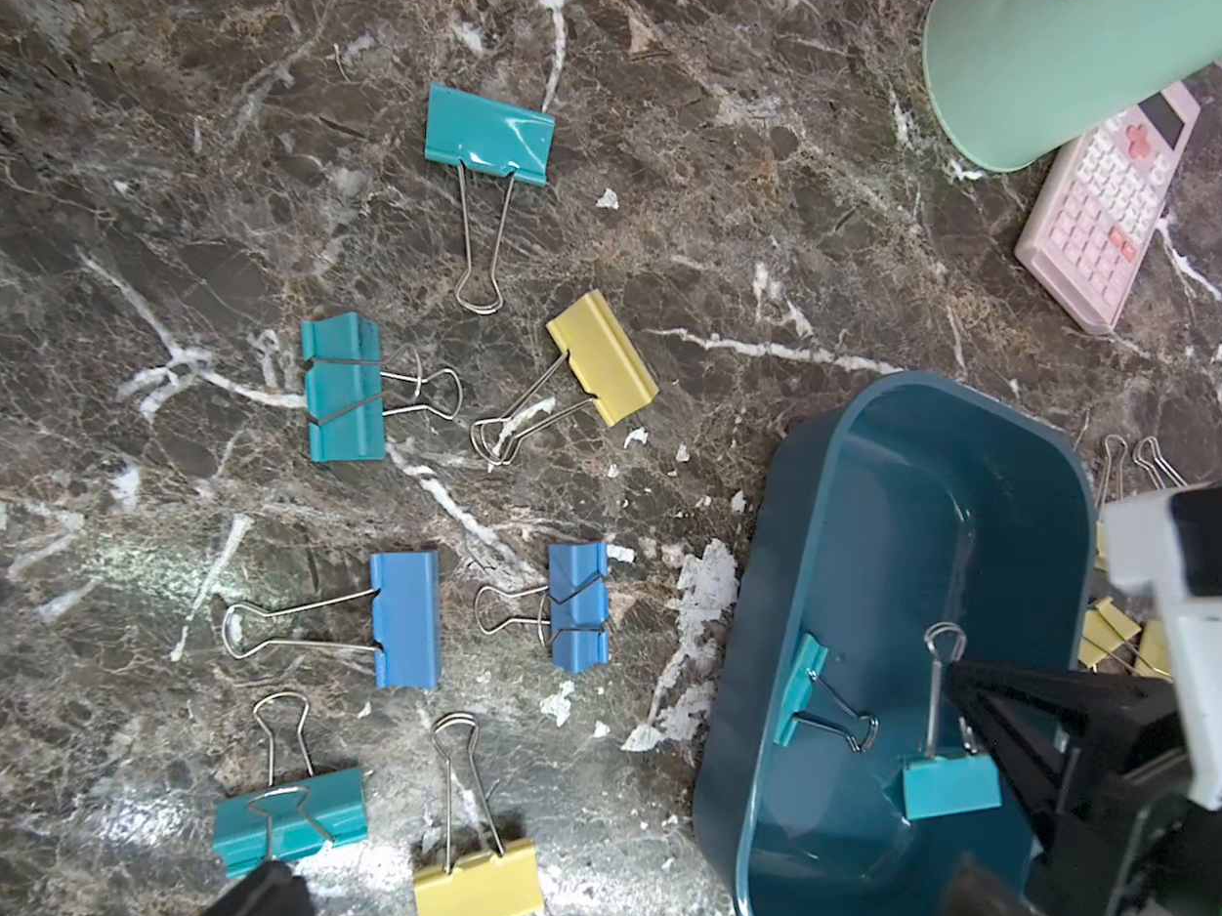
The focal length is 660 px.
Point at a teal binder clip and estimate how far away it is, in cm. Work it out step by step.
Position in the image: (284, 822)
Endpoints: (255, 704), (301, 858)
Apparent span = sqrt((301 - 255)^2 + (858 - 704)^2) = 161 px
True span ≈ 5.8 cm
Depth = focal length * true span / apparent span = 660 * 5.8 / 161 = 23.8 cm
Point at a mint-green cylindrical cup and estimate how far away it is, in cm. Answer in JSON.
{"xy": [1040, 61], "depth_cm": 31.5}
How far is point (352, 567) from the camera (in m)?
0.27
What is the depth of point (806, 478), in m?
0.28
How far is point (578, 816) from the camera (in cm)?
30.1
